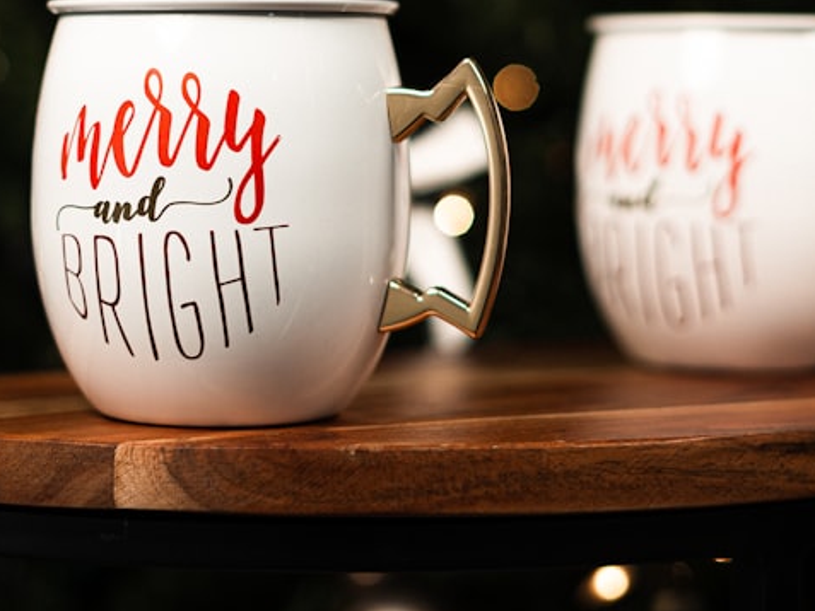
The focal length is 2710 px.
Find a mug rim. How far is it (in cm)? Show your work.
Pixel: (226, 4)
Endpoints: (48, 4), (397, 4)
Size in the image = 397 - 48 = 349 px
Real size ≈ 8.4 cm
Distance = focal length * real size / size in the image = 2710 * 8.4 / 349 = 65.2 cm
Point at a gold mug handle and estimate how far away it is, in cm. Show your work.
Pixel: (499, 200)
Endpoints: (451, 323), (458, 64)
Size in the image = sqrt((458 - 451)^2 + (323 - 64)^2) = 259 px
Real size ≈ 6.3 cm
Distance = focal length * real size / size in the image = 2710 * 6.3 / 259 = 65.9 cm
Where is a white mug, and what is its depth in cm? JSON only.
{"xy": [236, 202], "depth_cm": 63.8}
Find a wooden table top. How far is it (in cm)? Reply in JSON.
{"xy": [395, 442], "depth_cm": 61.6}
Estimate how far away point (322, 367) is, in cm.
65.1
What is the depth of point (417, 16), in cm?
107.7
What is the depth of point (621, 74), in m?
0.774
